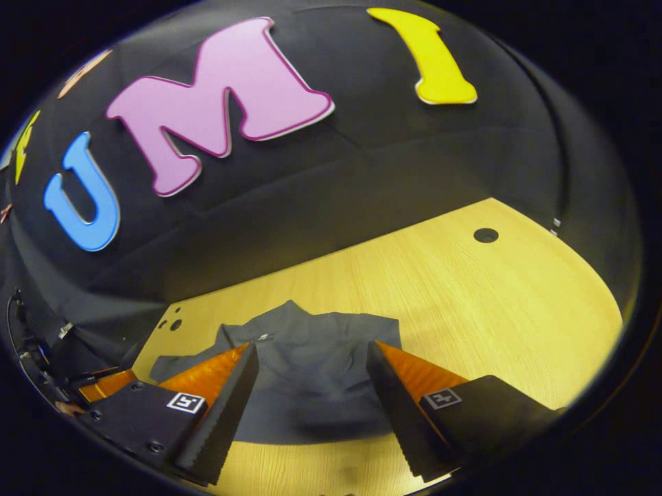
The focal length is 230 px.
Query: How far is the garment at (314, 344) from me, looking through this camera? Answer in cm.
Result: About 29.5 cm
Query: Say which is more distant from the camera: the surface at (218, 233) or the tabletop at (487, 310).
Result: The surface at (218, 233)
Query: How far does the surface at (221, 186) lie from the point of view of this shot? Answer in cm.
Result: About 34.1 cm
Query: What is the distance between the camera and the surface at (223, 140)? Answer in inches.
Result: About 11.2 in
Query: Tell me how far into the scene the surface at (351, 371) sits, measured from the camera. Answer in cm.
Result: About 23.5 cm
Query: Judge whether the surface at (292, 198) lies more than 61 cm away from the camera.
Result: Nope
